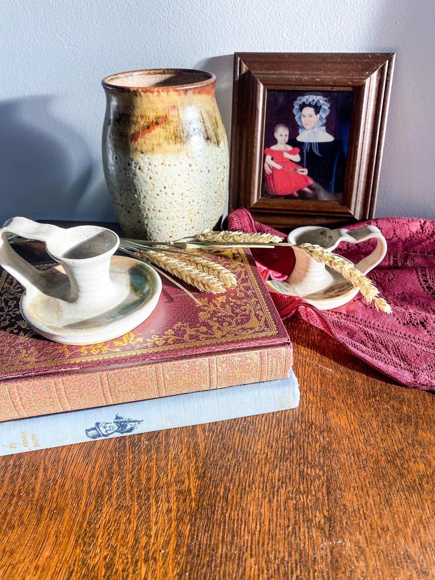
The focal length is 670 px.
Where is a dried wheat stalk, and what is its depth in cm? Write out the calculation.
Position in the image: (348, 273)
Endpoints: (301, 243), (391, 308)
Size in pixels = √((391 - 301)² + (308 - 243)²) = 111 px
Real size ≈ 9.6 cm
Distance from the camera = focal length · real size / size in pixels = 670 · 9.6 / 111 = 57.9 cm
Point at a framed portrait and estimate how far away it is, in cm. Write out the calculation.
Position in the image: (307, 136)
Endpoints: (285, 228), (328, 54)
Size in pixels = √((328 - 285)² + (228 - 54)²) = 179 px
Real size ≈ 18.1 cm
Distance from the camera = focal length · real size / size in pixels = 670 · 18.1 / 179 = 67.7 cm
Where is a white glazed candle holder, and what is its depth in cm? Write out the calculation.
Position in the image: (322, 275)
Endpoints: (280, 293), (380, 231)
Size in pixels = √((380 - 280)² + (293 - 231)²) = 118 px
Real size ≈ 11.3 cm
Distance from the camera = focal length · real size / size in pixels = 670 · 11.3 / 118 = 64.2 cm
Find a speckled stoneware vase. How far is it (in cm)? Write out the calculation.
Position in the image: (164, 152)
Endpoints: (156, 70), (173, 238)
Size in pixels = √((173 - 156)² + (238 - 70)²) = 169 px
Real size ≈ 15.6 cm
Distance from the camera = focal length · real size / size in pixels = 670 · 15.6 / 169 = 61.8 cm
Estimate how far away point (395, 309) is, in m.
0.631
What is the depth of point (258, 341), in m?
0.538
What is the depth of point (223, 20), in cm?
66.6
